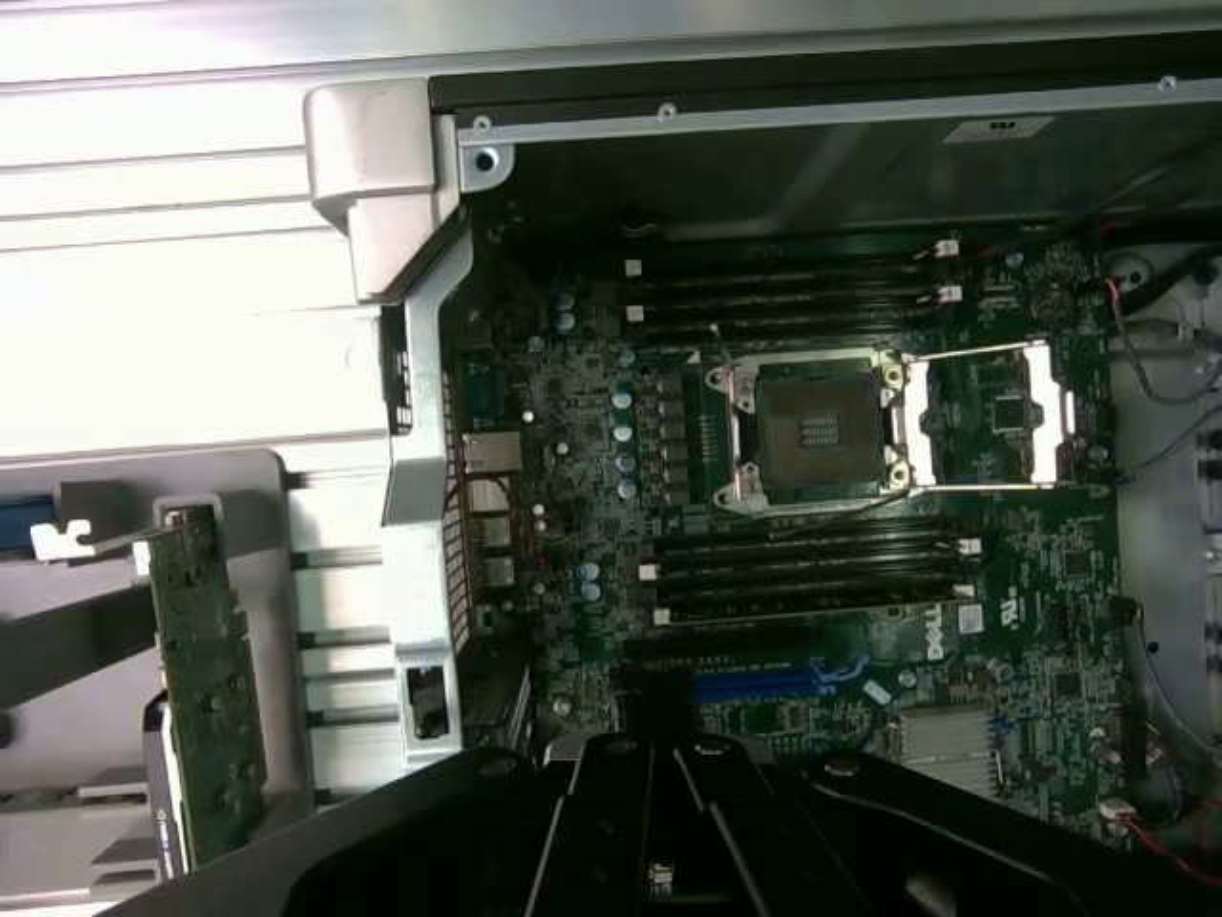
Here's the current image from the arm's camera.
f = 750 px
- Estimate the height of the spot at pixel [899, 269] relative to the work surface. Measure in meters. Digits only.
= 0.016
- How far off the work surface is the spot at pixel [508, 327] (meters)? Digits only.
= 0.016
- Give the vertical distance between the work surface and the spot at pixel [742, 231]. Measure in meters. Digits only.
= 0.020
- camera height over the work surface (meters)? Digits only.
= 0.368
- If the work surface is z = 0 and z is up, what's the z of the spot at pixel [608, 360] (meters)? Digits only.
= 0.016
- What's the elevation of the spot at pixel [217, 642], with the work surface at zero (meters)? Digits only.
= 0.049
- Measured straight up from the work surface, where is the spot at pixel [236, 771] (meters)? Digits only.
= 0.047
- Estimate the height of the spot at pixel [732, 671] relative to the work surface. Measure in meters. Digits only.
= 0.016
